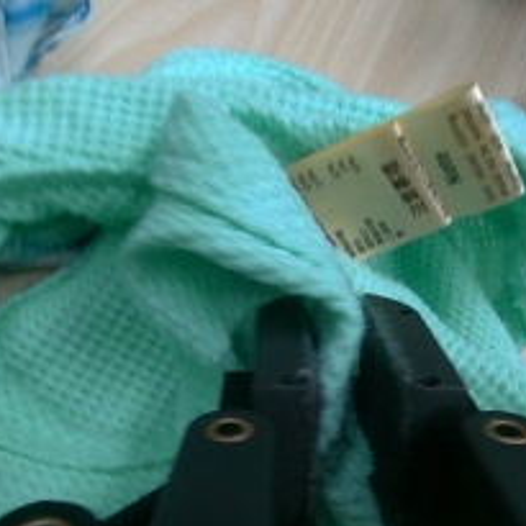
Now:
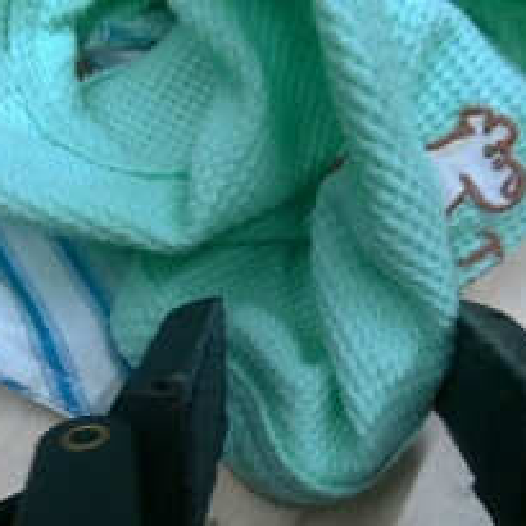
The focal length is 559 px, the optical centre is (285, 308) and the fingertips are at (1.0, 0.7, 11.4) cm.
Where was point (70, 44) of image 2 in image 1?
out of view
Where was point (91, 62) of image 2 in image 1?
[3, 271]
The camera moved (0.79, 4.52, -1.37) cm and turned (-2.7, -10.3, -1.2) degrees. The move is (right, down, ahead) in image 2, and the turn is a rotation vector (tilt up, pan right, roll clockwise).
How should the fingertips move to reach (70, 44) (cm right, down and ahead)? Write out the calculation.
Match in image 1: out of view, so can't triangulate
Depth ≈ 12.1 cm
Right of the camera = (x - centre x) · depth / focal length = (70 - 285) · 12.1 / 559 = -4.7 cm
Down from the camera = (y - centre y) · depth / focal length = (44 - 308) · 12.1 / 559 = -5.7 cm
Offset = (right, down, depth) - fingertips = (-4.7, -5.7, 12.1) - (1.0, 0.7, 11.4) = (-5.7, -6.4, 0.7) cm
Between the fingers? no
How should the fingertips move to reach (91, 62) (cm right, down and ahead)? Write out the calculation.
Match in image 1: (3, 271)
Lens distortion: small
Corrected for the turn = (3, 271) rotated by (2.7, 10.3, 1.2) degrees = (120, 243)
Parallax in y = 243 - 62 = 181 px
Pixels from centre = 243 - 308 = -65 px
Depth = (focal length · move down - pixels from centre · move ahead) / parallax = (559 · 4.52 - (-65) · (-1.37)) / 181 = (2526.68 - 89.05) / 181 = 2437.63 / 181 = 13.5 cm
Right of the camera = (x - centre x) · depth / focal length = (91 - 285) · 13.5 / 559 = -4.7 cm
Down from the camera = (y - centre y) · depth / focal length = (62 - 308) · 13.5 / 559 = -5.9 cm
Offset = (right, down, depth) - fingertips = (-4.7, -5.9, 13.5) - (1.0, 0.7, 11.4) = (-5.7, -6.6, 2.1) cm
Between the fingers? no
